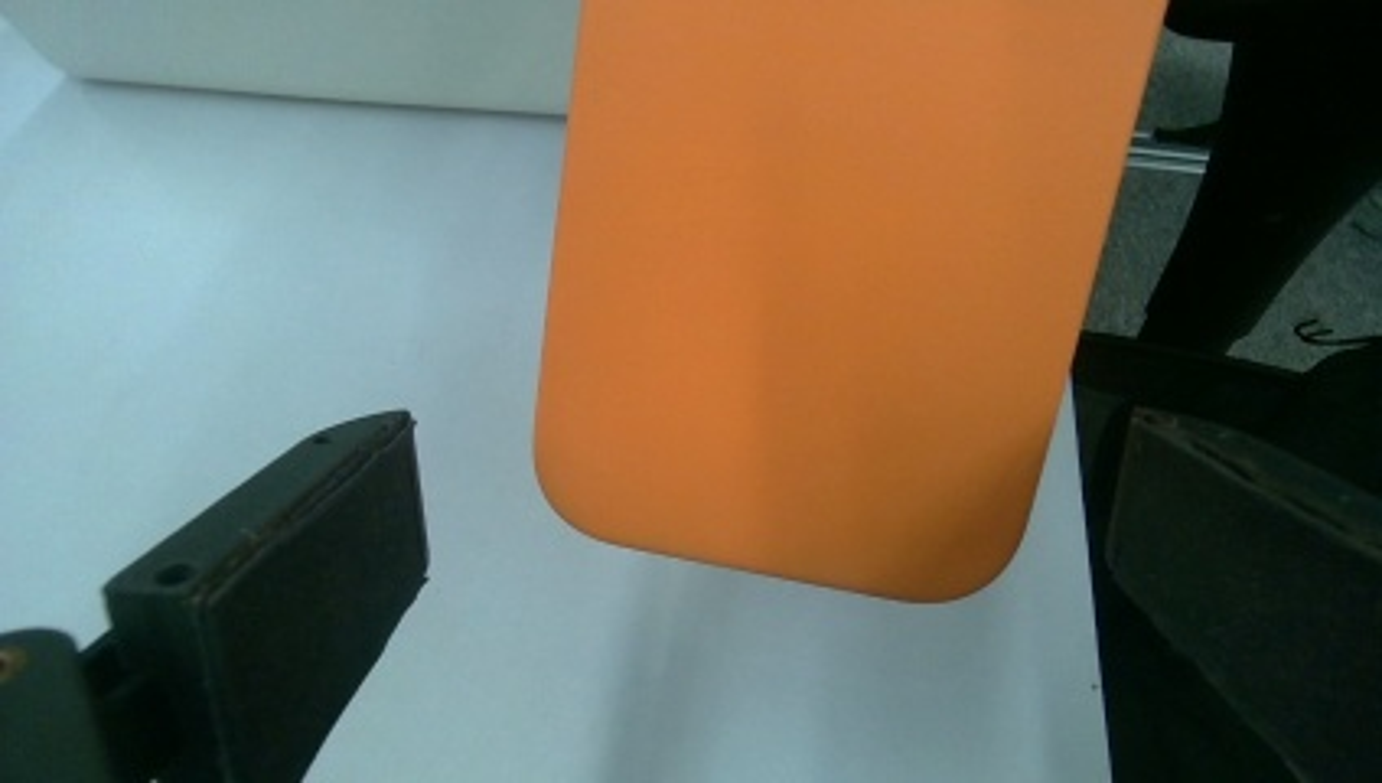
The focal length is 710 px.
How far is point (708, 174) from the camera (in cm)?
9.1
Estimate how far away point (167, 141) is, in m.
0.275
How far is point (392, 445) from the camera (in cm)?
8.6
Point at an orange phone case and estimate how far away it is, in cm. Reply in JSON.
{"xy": [845, 154], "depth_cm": 8.8}
